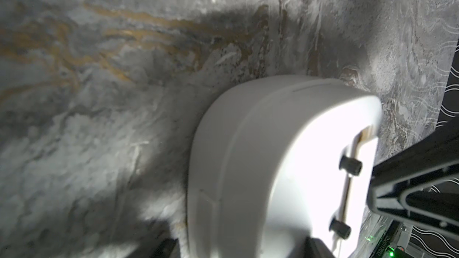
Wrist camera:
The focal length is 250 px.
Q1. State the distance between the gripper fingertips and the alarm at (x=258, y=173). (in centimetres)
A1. 4.4

